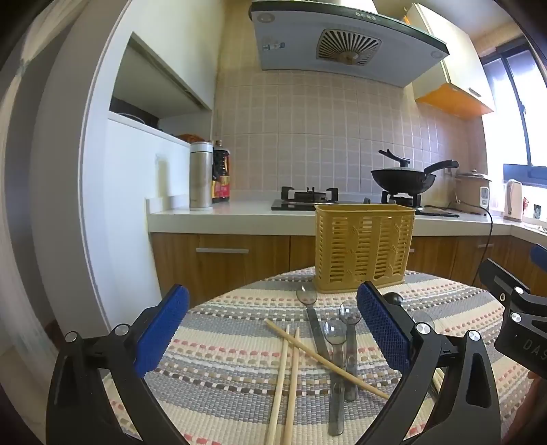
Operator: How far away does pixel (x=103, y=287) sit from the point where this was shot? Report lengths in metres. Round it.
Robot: Maybe 0.32 metres.
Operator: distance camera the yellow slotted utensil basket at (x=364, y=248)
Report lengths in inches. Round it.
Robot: Its depth is about 13 inches.
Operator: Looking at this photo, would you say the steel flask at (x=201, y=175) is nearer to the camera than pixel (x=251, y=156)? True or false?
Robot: true
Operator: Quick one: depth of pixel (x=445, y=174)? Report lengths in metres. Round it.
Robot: Pixel (x=445, y=174) sits about 1.01 metres away.
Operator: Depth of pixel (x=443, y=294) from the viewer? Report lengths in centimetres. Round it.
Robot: 28 centimetres.
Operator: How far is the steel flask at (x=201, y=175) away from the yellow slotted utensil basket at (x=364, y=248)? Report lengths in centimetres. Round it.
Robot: 47 centimetres
